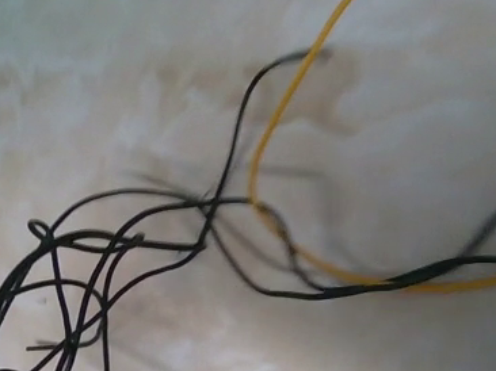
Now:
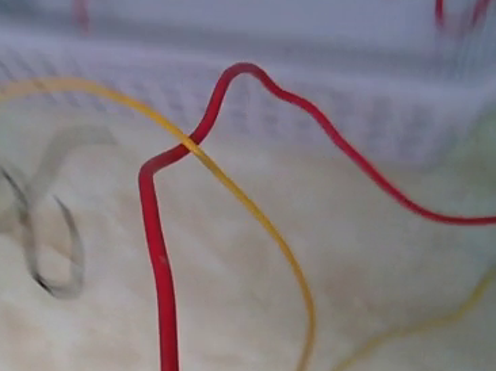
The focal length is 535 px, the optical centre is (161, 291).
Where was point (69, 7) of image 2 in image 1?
out of view
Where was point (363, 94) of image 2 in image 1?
out of view
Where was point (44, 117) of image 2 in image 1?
out of view
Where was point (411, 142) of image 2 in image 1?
out of view
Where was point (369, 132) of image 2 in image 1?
out of view
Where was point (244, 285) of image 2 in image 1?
out of view
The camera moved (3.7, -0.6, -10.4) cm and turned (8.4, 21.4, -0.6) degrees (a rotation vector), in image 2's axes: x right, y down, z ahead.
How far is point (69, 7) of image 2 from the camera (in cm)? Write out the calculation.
Match in image 1: out of view, so can't triangulate
Depth ≈ 31.2 cm
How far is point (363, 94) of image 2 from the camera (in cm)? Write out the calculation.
Match in image 1: out of view, so can't triangulate
Depth ≈ 18.2 cm
